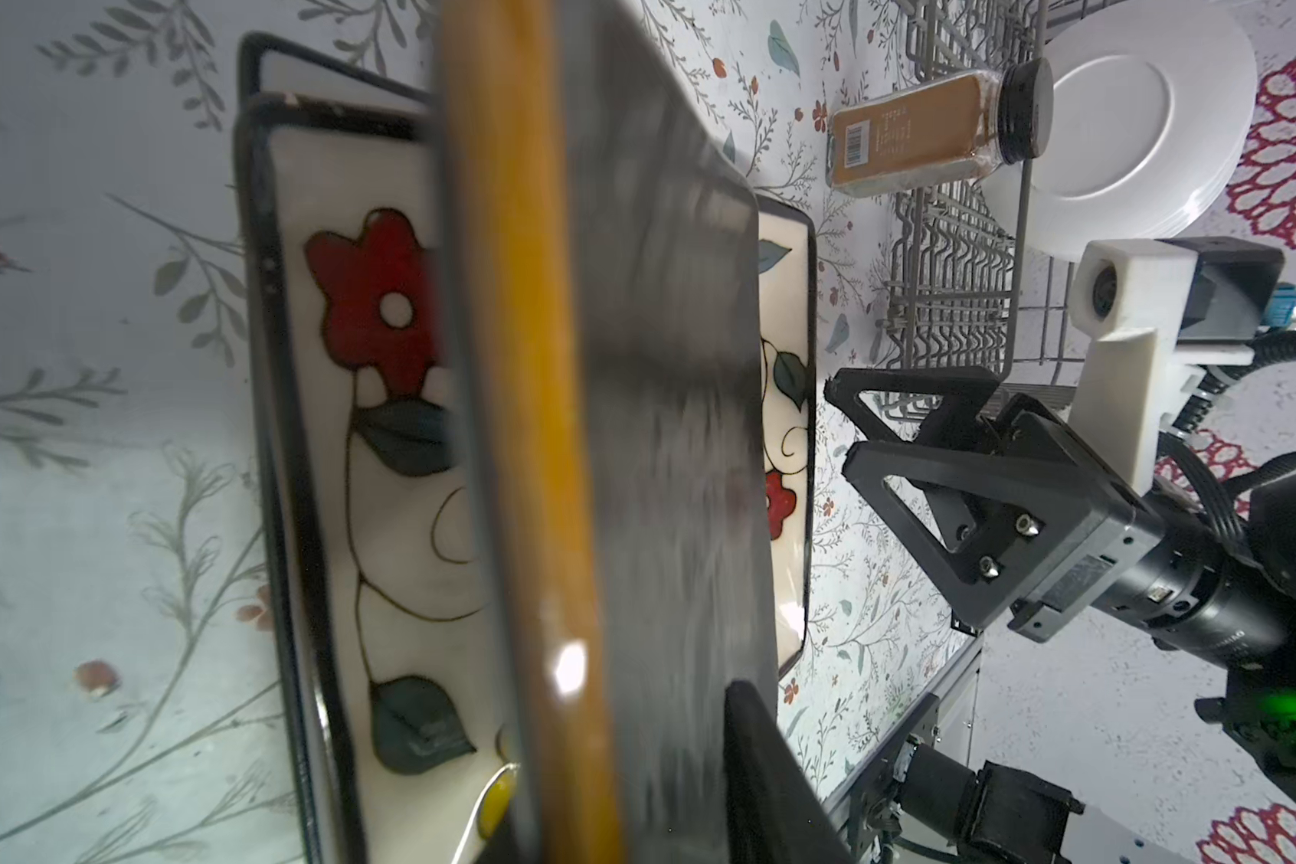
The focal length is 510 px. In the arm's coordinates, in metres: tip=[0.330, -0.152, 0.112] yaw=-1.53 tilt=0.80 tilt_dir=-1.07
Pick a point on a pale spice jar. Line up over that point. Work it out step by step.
Pale spice jar: at (944, 130)
Going straight down, the gripper lands at: (435, 542)
Gap right in the picture: about 0.244 m
Gap up in the picture: about 0.165 m
Picture right, in the arm's axes = (cos(yaw), sin(yaw)) = (cos(-1.53), sin(-1.53)) = (0.041, -0.999)
Picture up, in the arm's axes = (-sin(yaw), cos(yaw)) = (0.999, 0.041)
Move = gap right * picture right + gap up * picture up = 0.244 * (0.041, -0.999) + 0.165 * (0.999, 0.041) = (0.175, -0.237) m
Target = tip + move = (0.330, -0.152) + (0.175, -0.237) = (0.505, -0.389) m
Distance to move = sqrt(0.175^2 + (-0.237)^2) = 0.295 m
Lined up before moving (within 0.02 m)? 0.295 >= 0.02, so no
